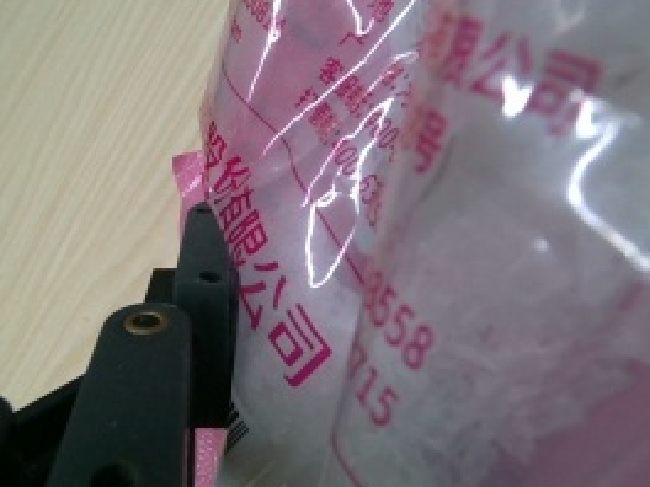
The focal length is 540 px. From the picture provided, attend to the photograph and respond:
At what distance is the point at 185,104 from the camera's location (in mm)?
217

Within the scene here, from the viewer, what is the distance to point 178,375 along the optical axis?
0.061 m

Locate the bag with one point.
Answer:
(488, 195)

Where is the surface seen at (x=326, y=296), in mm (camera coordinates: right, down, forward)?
(0, 8, 86)

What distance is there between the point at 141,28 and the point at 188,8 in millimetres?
30

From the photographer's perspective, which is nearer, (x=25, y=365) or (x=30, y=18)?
(x=25, y=365)

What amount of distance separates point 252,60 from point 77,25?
0.219m

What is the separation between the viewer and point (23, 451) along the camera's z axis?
56 mm

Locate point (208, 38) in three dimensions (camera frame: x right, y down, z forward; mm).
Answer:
(-51, -89, 226)

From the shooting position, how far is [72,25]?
290 millimetres

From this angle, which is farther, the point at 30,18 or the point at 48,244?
the point at 30,18

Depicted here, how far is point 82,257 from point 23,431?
6.72 inches

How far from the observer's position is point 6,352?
0.706 ft

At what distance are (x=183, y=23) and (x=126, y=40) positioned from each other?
3.8 cm

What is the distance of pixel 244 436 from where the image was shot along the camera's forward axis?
0.080m

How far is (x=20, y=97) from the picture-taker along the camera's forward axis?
0.291 m

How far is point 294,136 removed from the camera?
0.113 metres

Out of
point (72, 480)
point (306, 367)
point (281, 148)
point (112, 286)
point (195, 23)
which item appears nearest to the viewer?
point (72, 480)
